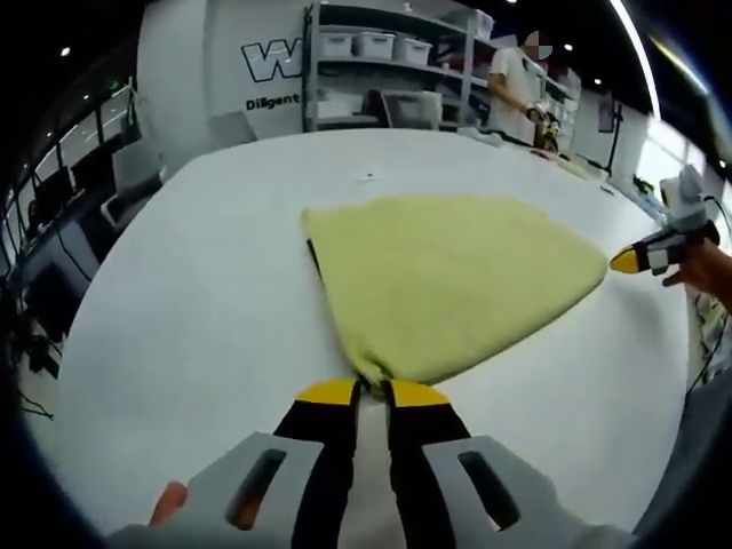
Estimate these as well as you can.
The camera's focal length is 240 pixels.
1. Which is at a greater distance from the camera, the point at (469, 141) or the point at (493, 193)?
The point at (469, 141)
2. What distance separates the point at (468, 154) from the point at (268, 327)?
Approx. 673mm
3. Give me the range from the camera to the point at (336, 348).
Approx. 148mm
4. In this image, which is closer: the point at (468, 154) or the point at (268, 327)?
The point at (268, 327)
5. Tell me which of the point at (390, 195) and the point at (317, 325) is more distant from the lens.
The point at (390, 195)
6. How far do you reckon the point at (336, 348) is from the point at (493, 193)?
Approx. 368mm
